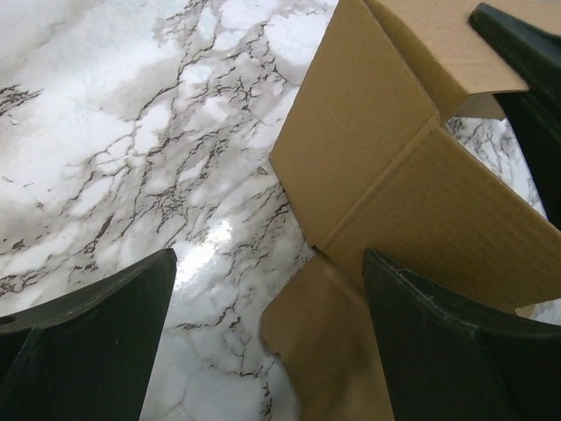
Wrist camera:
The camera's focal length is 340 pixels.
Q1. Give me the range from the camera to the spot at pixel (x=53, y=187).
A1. About 0.154m.

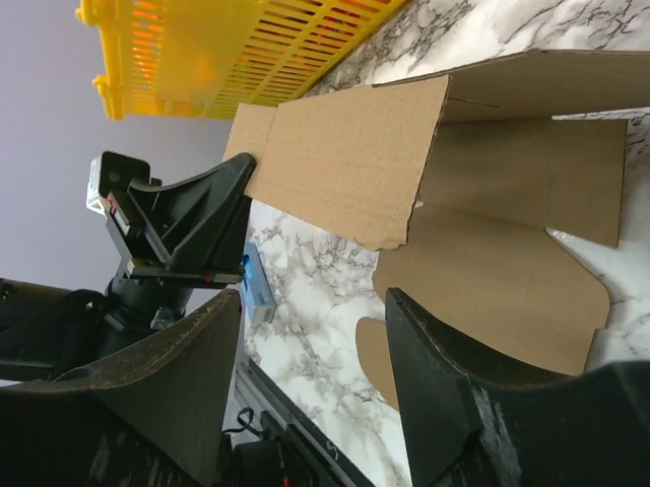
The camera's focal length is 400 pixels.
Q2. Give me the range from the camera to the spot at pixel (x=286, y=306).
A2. About 0.561m.

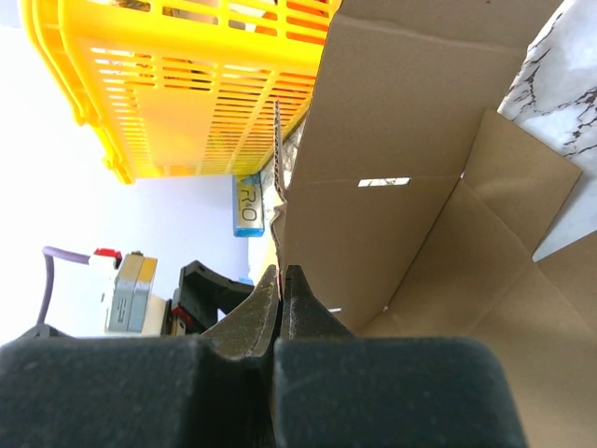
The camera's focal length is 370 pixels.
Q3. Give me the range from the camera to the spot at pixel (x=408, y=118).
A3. About 0.154m.

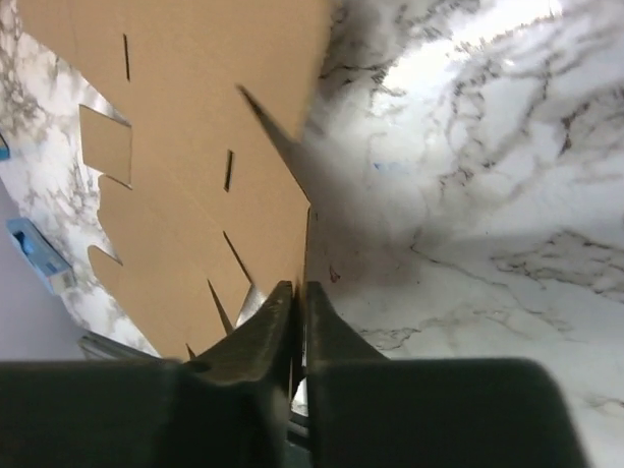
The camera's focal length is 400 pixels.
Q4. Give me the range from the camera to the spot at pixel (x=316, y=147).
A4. About 0.175m.

